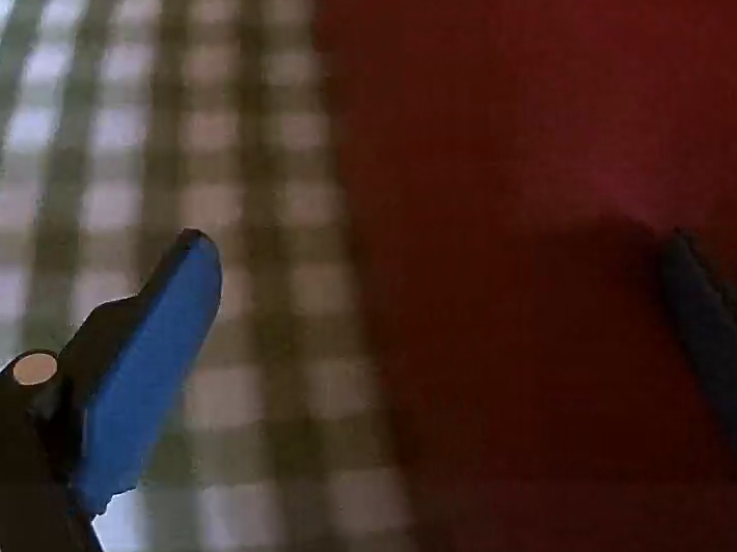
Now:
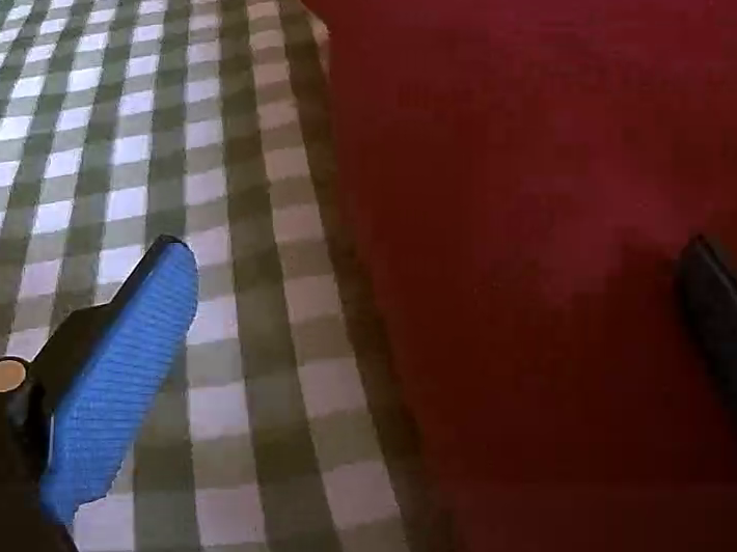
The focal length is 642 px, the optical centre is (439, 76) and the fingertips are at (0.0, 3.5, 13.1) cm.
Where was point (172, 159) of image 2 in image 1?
[169, 87]
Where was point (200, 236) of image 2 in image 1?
[198, 190]
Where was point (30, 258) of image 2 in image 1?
[4, 175]
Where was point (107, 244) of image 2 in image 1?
[95, 176]
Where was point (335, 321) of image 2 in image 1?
[336, 304]
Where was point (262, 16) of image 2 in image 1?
out of view
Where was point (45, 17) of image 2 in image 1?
out of view
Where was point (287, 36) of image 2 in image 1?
out of view
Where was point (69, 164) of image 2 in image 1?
[53, 66]
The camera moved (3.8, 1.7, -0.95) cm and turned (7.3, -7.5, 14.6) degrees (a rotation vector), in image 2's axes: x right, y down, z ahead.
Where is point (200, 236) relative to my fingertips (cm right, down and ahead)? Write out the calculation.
Match in image 1: (198, 190)
Lens distortion: noticeable, but triangulation still works here
Corrected for the turn = (198, 190) rotated by (-7.3, 7.5, -14.6) degrees = (329, 318)
Parallax in x = 329 - 200 = 129 px
Pixels from centre = 329 - 439 = -110 px
Depth = (focal length * move right - pixels from centre * move ahead) / parallax = (642 * 3.8 - (-110) * (-0.95)) / 129 = (2439.6 - 104.5) / 129 = 2335.1 / 129 = 18.1 cm
Right of the camera: about -7.3 cm
Down from the camera: about 4.8 cm
From the fingertips = (right, down, depth) - fingertips = (-7.3, 4.8, 18.1) - (0.0, 3.5, 13.1) = (-7.3, 1.3, 5.0) cm
Between the fingers? no
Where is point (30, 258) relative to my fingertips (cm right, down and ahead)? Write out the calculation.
Match in image 1: (4, 175)
Lens distortion: too large to triangulate
Depth by eye: about 15.9 cm
Right of the camera: about -12.3 cm
Down from the camera: about 5.5 cm
From the fingertips = (right, down, depth) - fingertips = (-12.3, 5.5, 15.9) - (0.0, 3.5, 13.1) = (-12.3, 2.0, 2.8) cm
Between the fingers? no
